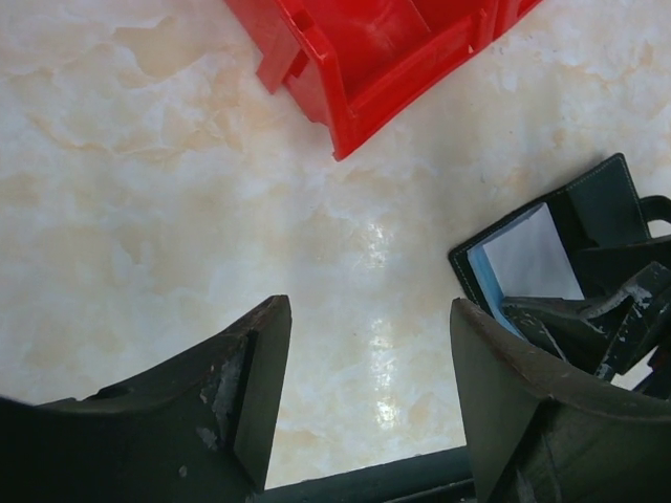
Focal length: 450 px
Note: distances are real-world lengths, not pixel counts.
straight-line distance the spot at (379, 332) to the spot at (247, 343) ... 182 millimetres.
camera depth of the spot at (418, 51) ... 230 millimetres.
the spot at (389, 133) z-depth ... 274 millimetres.
the spot at (379, 332) depth (from camera) ... 277 millimetres.
depth to the spot at (209, 449) ... 78 millimetres.
